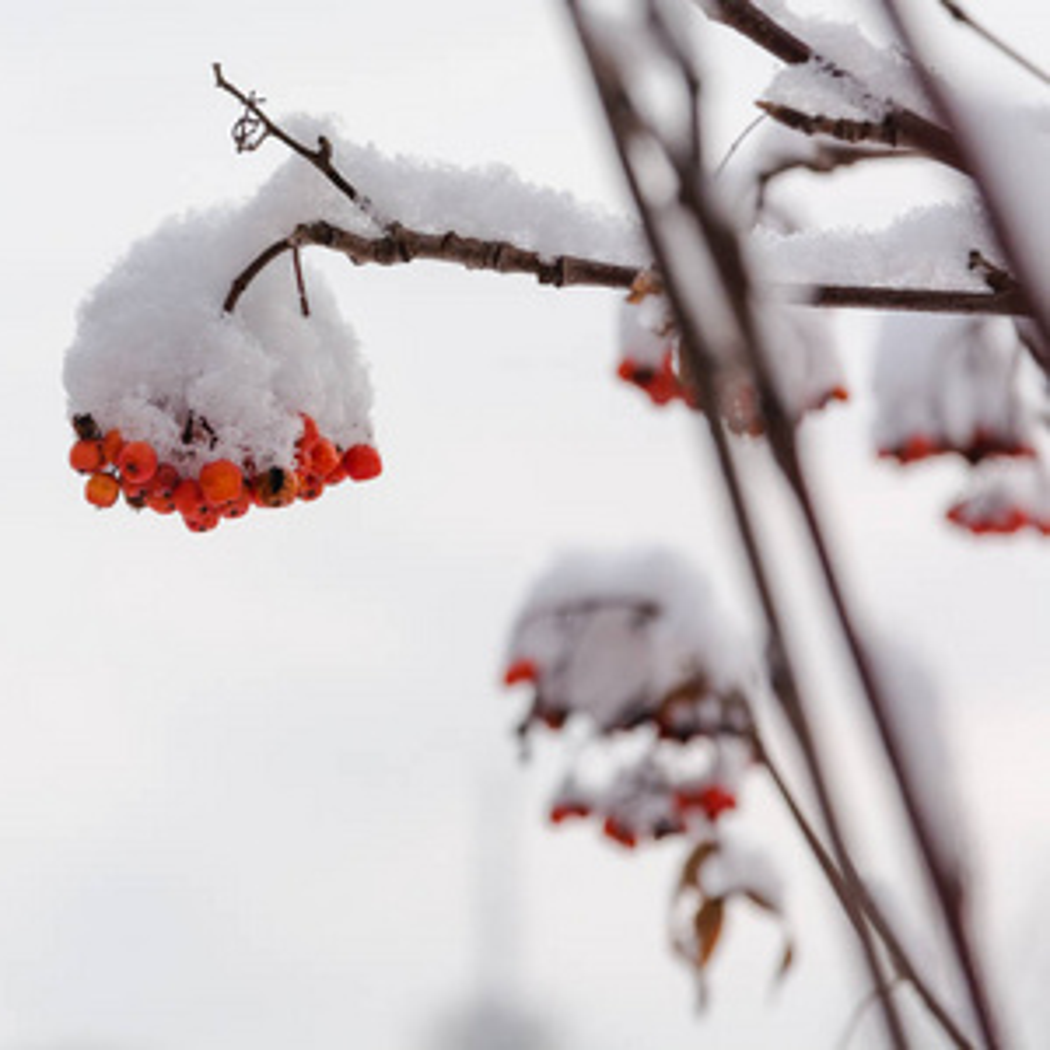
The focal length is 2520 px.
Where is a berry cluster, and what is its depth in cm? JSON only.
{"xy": [211, 474], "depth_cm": 62.7}
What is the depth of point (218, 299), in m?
0.65
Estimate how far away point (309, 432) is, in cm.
65.2
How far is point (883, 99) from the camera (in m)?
0.50
